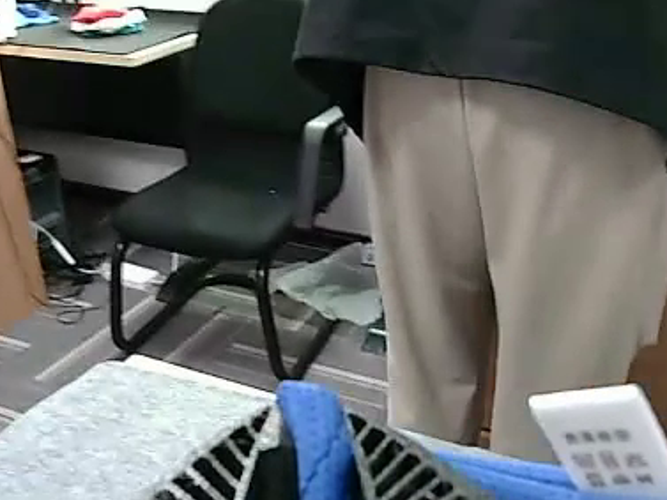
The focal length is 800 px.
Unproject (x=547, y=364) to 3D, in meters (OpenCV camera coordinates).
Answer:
(0.230, 0.124, 0.859)

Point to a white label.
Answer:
[607, 440]

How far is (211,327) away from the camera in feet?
6.681

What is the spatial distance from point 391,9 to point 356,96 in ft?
0.477

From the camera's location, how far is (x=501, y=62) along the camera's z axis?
697mm

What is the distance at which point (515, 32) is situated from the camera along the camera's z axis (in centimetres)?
68.4

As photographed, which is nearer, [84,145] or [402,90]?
[402,90]

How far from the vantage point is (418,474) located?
0.104 meters

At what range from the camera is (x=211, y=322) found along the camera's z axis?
2.055 meters

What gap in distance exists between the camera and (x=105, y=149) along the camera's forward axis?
243.1 cm

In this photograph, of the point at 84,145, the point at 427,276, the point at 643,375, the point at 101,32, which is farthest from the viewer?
the point at 84,145

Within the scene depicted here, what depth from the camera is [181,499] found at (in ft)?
0.333

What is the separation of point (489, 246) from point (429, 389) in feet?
0.788

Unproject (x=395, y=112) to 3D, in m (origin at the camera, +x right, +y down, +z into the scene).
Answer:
(0.064, -0.142, 0.833)

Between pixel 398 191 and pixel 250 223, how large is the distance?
31.05 inches

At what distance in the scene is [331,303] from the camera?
81.41 inches

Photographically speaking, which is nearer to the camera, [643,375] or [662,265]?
[662,265]

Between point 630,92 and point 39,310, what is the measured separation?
182.3cm
